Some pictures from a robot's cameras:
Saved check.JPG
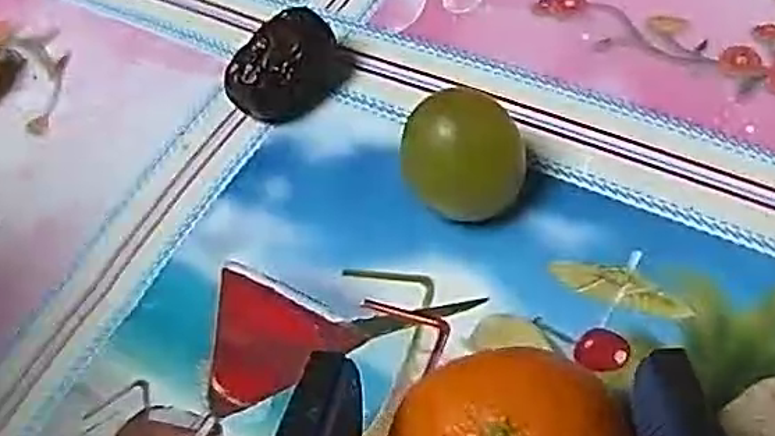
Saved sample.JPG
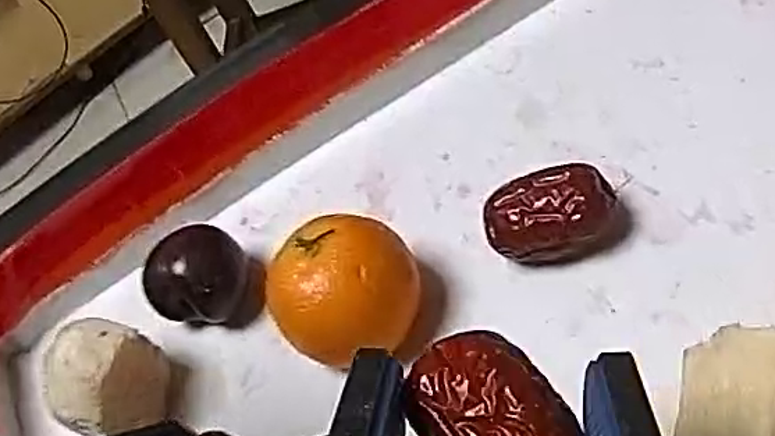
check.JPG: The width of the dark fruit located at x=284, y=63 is 2.8 centimeters.
